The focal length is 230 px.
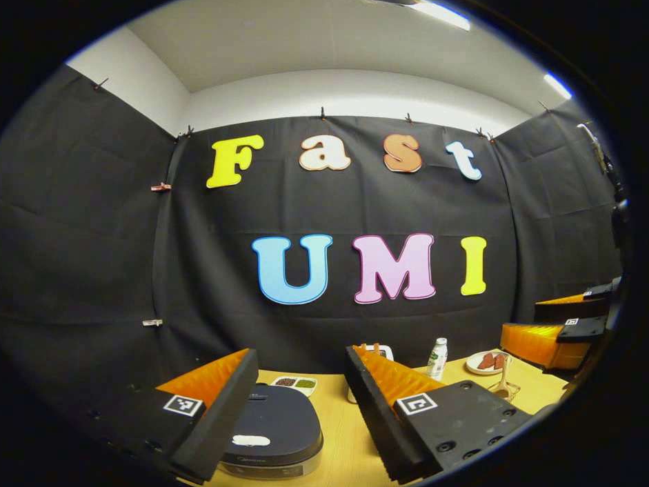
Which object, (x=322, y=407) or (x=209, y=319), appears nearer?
(x=322, y=407)

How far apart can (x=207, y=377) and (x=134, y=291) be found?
0.954 meters

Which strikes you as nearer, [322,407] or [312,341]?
[322,407]

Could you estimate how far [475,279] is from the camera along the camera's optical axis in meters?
0.796

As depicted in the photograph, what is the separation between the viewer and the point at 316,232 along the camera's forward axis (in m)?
0.917

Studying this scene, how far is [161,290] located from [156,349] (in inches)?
13.26

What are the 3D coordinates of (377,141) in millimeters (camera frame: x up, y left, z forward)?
(571, -277, 972)

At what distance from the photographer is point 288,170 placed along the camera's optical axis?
96.5 centimetres

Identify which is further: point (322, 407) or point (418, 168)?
point (418, 168)

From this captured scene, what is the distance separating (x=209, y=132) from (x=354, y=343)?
1.467 meters

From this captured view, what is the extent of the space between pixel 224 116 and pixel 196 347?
1.559 meters

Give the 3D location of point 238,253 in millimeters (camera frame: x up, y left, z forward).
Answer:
(-49, 370, 905)

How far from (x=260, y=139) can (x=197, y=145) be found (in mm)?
393

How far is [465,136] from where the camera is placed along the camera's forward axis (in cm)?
89.4

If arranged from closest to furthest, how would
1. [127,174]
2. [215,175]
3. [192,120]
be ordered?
[127,174], [215,175], [192,120]

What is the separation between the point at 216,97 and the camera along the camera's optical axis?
3.792ft

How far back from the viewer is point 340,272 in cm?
88.8

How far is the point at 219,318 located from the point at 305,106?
1408 mm

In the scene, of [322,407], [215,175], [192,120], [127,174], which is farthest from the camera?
[192,120]

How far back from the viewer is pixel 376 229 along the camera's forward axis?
2.994 ft

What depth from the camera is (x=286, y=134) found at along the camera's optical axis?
1.005m

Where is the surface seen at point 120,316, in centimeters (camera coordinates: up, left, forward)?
(-33.3, 80.3, 54.7)

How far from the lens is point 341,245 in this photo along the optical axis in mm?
907
